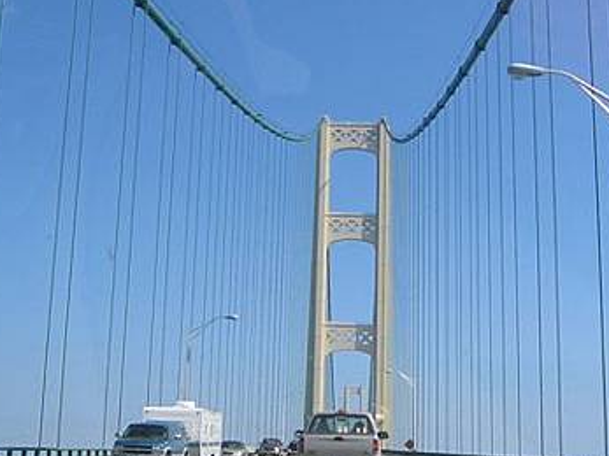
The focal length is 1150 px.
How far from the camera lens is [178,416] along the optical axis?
4828 cm

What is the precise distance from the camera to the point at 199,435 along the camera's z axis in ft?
163

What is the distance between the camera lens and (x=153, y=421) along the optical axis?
41179 mm

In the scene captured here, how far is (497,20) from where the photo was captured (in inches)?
1849

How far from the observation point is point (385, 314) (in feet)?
256

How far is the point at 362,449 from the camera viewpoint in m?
23.9

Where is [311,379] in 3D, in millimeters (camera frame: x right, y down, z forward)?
(474, 9832, 75123)

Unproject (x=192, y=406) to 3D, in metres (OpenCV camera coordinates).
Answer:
(-5.11, 8.12, 53.20)

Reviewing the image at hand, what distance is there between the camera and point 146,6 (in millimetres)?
45396

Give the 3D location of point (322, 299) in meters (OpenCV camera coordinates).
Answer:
(1.19, 4.76, 77.42)

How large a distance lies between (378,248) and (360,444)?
55044 mm

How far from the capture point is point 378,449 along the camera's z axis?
2397cm

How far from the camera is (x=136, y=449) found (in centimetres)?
3861
